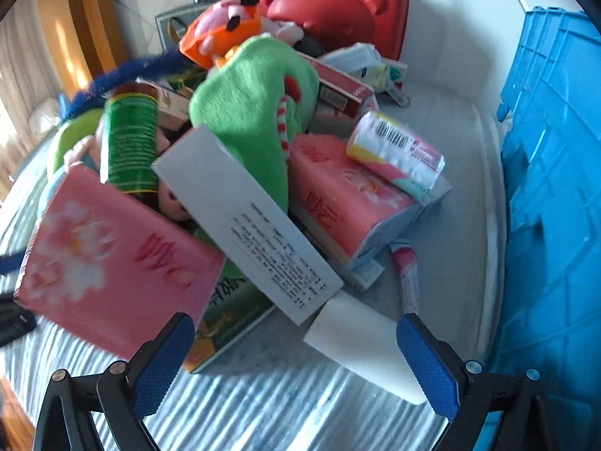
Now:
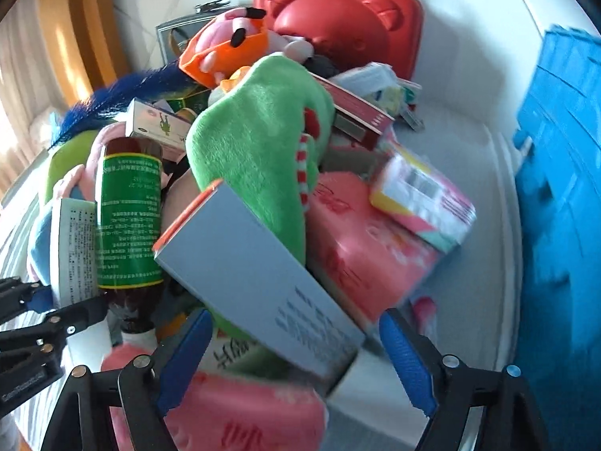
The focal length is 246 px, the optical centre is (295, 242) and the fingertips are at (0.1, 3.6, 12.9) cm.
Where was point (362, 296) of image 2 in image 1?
[338, 231]
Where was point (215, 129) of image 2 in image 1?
[210, 96]
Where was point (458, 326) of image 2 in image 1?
[440, 276]
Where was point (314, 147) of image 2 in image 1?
[294, 107]
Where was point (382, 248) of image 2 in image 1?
[356, 189]
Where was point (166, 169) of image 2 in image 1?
[166, 135]
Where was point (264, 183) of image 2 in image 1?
[249, 135]
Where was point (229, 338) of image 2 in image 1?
[221, 277]
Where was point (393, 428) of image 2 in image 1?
[372, 371]
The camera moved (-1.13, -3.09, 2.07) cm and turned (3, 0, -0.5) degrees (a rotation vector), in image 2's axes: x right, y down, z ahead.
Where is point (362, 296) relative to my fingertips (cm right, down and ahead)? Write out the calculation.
Same point in image 1: (338, 231)
Lens distortion: small
With the camera's turn undone = (338, 231) rotated by (-3, 0, 0.5) degrees = (338, 244)
Disparity in y = 244 - 296 = -52 px
Pixels from centre = 244 - 242 = 2 px
Depth = (focal length * move down - pixels from centre * move ahead) / disparity = (246 * (-3.09) - 2 * 2.07) / (-52) = (-760.14 - 4.14) / (-52) = -764.28 / (-52) = 14.7 cm
Right of the camera: about 4.1 cm
Down from the camera: about 3.4 cm
Offset = (right, down, depth) - fingertips = (4.1, 3.4, 14.7) - (0.1, 3.6, 12.9) = (4.0, -0.2, 1.8) cm
If I closed now, would that point be between the fingertips? no
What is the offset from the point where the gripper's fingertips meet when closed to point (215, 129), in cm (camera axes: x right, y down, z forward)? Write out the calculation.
Same point in image 1: (210, 96)
Lens distortion: too large to triangulate
Depth by eye: about 11.3 cm
Right of the camera: about -4.2 cm
Down from the camera: about -5.9 cm
Offset = (right, down, depth) - fingertips = (-4.2, -5.9, 11.3) - (0.1, 3.6, 12.9) = (-4.3, -9.5, -1.6) cm
If I closed now, would that point be between the fingertips? no
